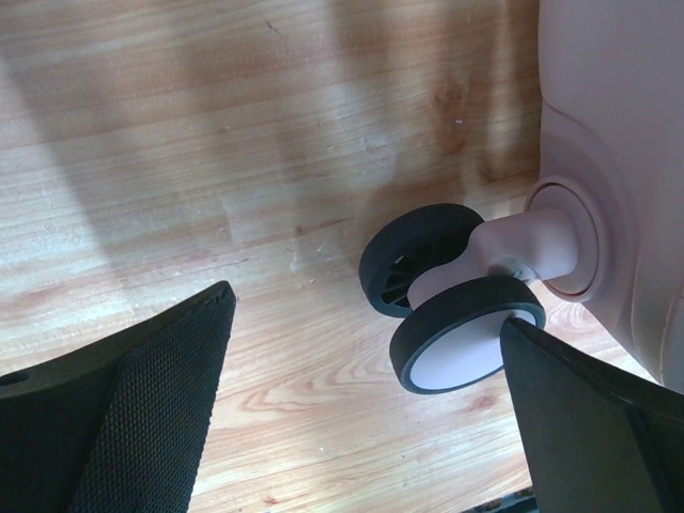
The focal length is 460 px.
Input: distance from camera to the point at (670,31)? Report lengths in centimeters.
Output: 8.9
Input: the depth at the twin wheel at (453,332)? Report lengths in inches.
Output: 5.4
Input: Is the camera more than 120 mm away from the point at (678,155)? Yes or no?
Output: no
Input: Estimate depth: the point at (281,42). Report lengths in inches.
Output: 5.4
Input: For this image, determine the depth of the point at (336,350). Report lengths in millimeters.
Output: 209
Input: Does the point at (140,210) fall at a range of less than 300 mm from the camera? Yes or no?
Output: yes
